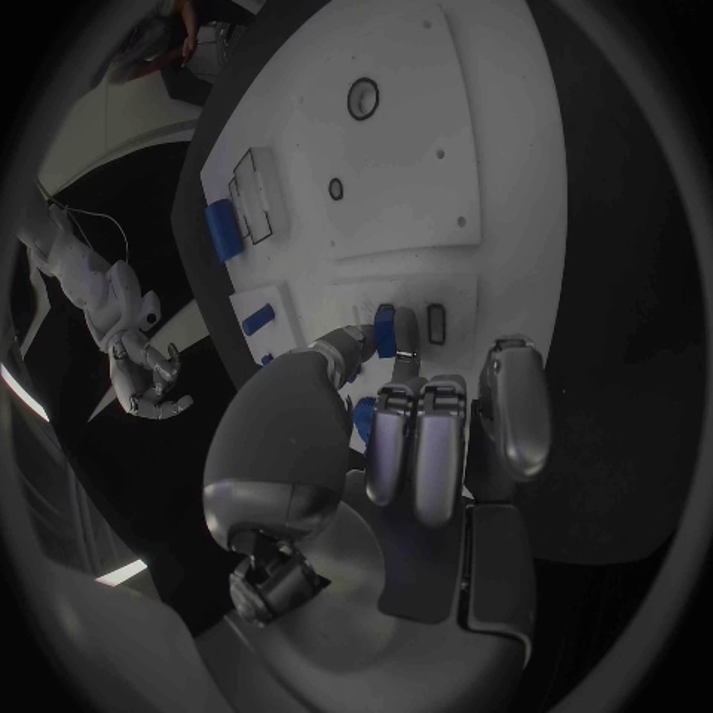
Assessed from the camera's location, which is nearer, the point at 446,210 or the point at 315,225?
the point at 446,210

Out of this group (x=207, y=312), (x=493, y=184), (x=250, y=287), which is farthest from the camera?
(x=207, y=312)

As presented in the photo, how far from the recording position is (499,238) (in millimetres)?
88

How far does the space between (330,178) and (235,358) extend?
47.6cm

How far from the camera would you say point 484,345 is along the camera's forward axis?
0.121 m

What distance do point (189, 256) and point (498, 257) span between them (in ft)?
2.027

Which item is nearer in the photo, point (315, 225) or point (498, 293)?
point (498, 293)

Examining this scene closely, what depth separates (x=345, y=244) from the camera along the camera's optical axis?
0.137 m

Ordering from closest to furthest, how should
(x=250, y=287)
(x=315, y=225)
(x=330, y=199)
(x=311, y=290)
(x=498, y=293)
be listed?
1. (x=498, y=293)
2. (x=330, y=199)
3. (x=315, y=225)
4. (x=311, y=290)
5. (x=250, y=287)

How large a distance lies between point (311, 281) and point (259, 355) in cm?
18.1

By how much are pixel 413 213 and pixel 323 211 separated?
2.74 inches

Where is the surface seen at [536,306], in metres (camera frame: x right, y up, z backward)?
(0.104, 0.024, -0.090)

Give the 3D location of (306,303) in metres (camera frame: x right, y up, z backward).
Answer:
(-0.055, 0.045, -0.205)

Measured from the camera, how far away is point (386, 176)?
99 mm

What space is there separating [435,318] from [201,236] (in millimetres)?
446

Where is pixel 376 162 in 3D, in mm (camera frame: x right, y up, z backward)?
(10, 91, -97)

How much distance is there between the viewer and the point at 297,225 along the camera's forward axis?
0.530 feet

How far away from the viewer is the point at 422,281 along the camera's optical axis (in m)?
0.119

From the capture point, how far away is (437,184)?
87 millimetres

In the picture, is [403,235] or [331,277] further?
[331,277]

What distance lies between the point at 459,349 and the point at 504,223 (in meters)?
0.069

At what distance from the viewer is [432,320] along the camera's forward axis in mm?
127

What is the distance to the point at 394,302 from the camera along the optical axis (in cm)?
13.8
